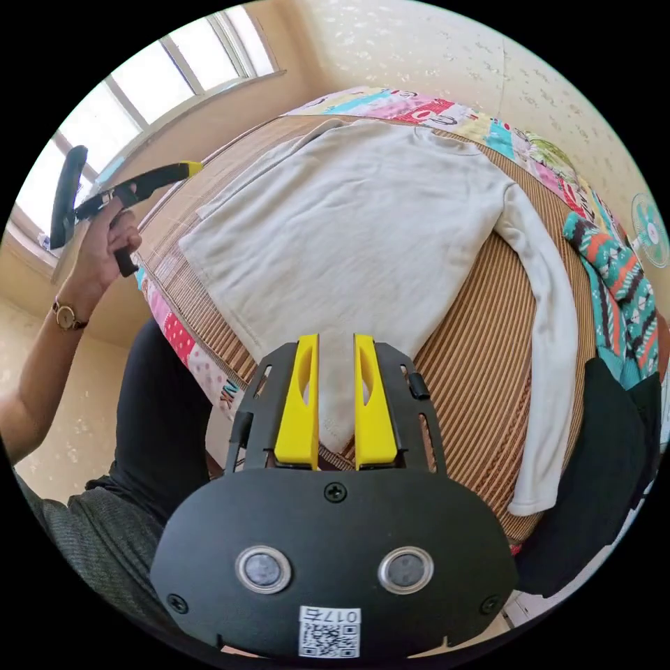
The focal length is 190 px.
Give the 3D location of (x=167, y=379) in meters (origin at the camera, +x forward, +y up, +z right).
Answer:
(0.308, -0.075, -0.347)

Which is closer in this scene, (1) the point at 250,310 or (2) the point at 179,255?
(1) the point at 250,310

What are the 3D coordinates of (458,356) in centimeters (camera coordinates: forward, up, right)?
(21.8, -1.8, 15.5)

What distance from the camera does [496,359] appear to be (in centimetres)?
21.1

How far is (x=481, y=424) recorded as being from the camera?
0.197 m

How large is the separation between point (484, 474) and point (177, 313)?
0.568 m

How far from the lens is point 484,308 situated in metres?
0.226

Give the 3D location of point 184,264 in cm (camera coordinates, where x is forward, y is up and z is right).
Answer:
(33.4, 17.1, -33.4)

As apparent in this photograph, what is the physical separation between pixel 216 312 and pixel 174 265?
0.240 m

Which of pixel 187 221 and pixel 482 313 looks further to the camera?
pixel 187 221

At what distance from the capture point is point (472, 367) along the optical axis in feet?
0.699

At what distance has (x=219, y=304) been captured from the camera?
10.35 inches

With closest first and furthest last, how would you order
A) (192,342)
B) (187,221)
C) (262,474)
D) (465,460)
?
(262,474) < (465,460) < (192,342) < (187,221)

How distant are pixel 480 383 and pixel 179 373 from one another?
0.538 metres

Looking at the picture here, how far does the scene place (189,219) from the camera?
38.5cm

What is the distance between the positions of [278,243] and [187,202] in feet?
1.728

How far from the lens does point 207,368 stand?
0.244 m

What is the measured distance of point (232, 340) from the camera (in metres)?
0.253

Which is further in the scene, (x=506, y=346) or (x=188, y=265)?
(x=188, y=265)

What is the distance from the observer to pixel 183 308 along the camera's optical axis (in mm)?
298

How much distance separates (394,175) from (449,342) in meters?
0.300

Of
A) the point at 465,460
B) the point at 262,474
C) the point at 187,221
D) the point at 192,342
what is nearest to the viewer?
the point at 262,474

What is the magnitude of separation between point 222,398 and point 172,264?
0.369 metres
